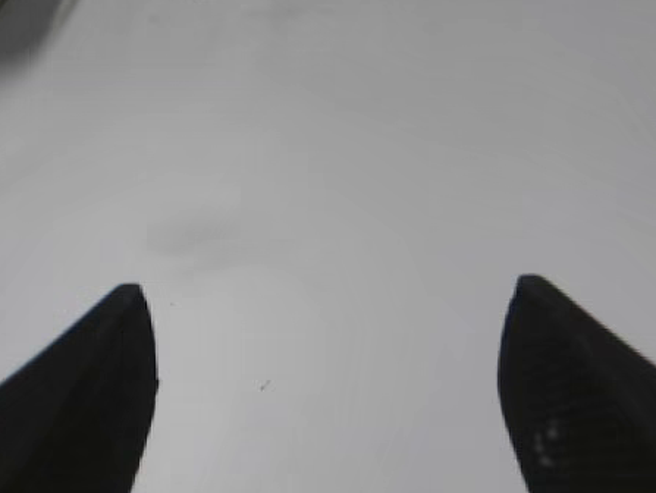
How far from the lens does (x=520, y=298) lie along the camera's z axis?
0.364 ft

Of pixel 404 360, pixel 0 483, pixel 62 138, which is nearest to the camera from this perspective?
pixel 0 483

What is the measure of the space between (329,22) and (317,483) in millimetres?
253

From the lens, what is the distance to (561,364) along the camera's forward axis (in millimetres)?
96

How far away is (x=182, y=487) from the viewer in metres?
0.295

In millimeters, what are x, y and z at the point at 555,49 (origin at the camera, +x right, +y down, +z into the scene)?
(126, -109, 392)

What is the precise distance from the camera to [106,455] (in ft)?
0.332

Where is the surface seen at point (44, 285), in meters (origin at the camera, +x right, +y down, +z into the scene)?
(-0.132, 0.018, 0.343)

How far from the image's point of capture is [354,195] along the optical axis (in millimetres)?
355

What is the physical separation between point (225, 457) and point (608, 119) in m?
0.249

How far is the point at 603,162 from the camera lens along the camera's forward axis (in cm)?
35.6

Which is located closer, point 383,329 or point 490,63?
point 383,329

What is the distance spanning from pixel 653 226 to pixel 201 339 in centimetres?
21.5

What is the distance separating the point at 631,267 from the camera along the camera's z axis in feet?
1.081

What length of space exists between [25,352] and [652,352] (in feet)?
0.894

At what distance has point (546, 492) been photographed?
0.106 metres

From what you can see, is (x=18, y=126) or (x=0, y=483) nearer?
(x=0, y=483)

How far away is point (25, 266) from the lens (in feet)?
1.142

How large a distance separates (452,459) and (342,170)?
0.146 metres

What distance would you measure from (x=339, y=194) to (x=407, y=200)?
0.034m

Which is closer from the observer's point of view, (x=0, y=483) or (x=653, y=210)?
(x=0, y=483)

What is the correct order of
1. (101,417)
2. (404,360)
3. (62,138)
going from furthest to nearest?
(62,138), (404,360), (101,417)

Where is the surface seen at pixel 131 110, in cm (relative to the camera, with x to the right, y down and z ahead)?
(-10.7, -7.4, 39.0)
